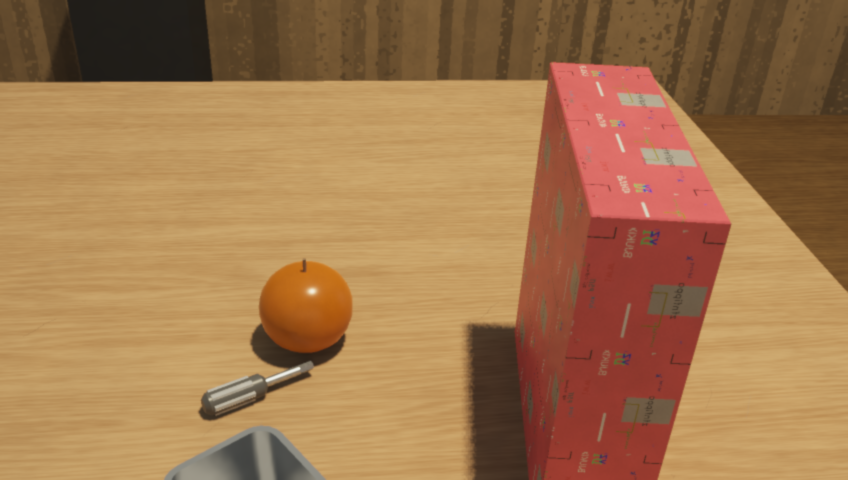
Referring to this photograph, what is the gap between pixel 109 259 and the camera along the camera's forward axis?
0.67 m

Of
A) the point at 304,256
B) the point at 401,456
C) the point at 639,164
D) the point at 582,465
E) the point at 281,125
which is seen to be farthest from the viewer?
the point at 281,125

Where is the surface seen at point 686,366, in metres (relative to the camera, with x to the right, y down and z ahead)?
(0.126, 0.061, 0.396)

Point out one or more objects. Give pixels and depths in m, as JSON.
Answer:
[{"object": "box", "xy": [611, 276], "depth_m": 0.369}]

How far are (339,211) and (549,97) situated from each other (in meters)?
0.30

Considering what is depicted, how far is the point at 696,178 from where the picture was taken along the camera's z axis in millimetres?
384

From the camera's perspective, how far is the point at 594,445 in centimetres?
42.7

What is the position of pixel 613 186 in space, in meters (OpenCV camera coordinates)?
(0.086, -0.024, 0.374)

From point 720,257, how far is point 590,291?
0.06m

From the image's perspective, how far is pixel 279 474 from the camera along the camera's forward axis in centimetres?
45.4

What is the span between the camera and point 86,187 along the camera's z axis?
0.77m

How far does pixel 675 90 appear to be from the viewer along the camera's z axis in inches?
124.96

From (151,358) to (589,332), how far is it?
1.080 feet

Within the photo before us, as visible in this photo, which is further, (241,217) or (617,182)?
(241,217)

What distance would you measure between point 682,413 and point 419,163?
1.265ft

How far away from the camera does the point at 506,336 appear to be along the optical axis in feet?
2.01

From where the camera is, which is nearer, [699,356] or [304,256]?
[699,356]

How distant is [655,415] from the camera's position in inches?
16.32
